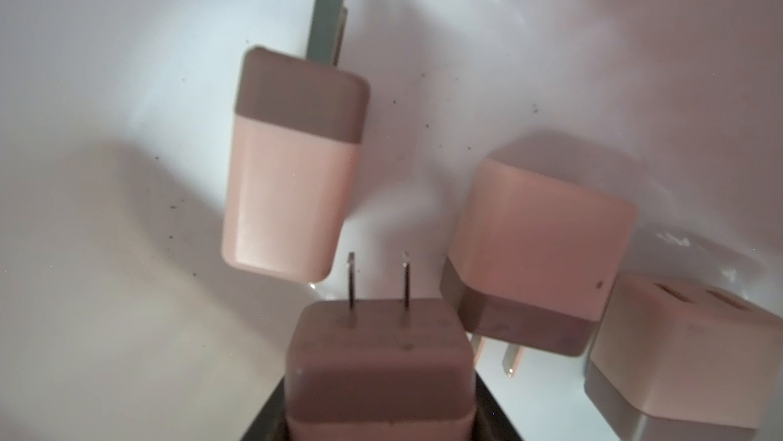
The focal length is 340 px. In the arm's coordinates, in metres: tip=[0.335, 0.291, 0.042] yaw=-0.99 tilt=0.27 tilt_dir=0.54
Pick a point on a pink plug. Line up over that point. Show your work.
Pink plug: pixel (375, 369)
Spot straight below the gripper: (383, 387)
Error right in the picture ≈ -0.003 m
Error up in the picture ≈ 0.021 m
Picture right, in the arm's axes = (cos(yaw), sin(yaw)) = (cos(-0.99), sin(-0.99)) = (0.549, -0.836)
Picture up, in the arm's axes = (-sin(yaw), cos(yaw)) = (0.836, 0.549)
Move = error right * picture right + error up * picture up = -0.003 * (0.549, -0.836) + 0.021 * (0.836, 0.549) = (0.016, 0.014) m
Goal = tip + move = (0.335, 0.291) + (0.016, 0.014) = (0.351, 0.305) m
Length of the move = sqrt(0.016^2 + 0.014^2) = 0.021 m
Already lined up (within 0.02 m)? 0.021 >= 0.02, so no
